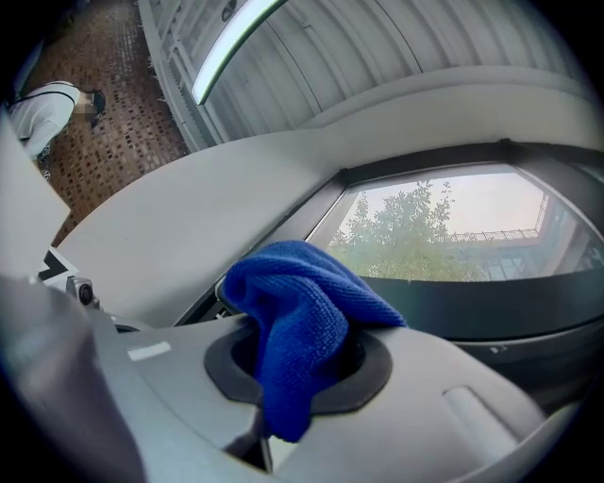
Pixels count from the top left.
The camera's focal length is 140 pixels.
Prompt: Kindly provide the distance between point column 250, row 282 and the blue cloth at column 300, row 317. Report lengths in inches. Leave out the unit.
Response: 1.2

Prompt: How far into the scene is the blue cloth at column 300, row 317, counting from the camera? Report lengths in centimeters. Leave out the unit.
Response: 6.3

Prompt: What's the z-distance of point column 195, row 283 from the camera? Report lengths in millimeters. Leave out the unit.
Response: 258

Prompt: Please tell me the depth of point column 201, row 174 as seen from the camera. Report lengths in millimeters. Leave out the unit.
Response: 273

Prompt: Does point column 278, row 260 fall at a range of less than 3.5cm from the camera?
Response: No

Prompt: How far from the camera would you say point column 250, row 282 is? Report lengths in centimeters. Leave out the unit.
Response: 6.9

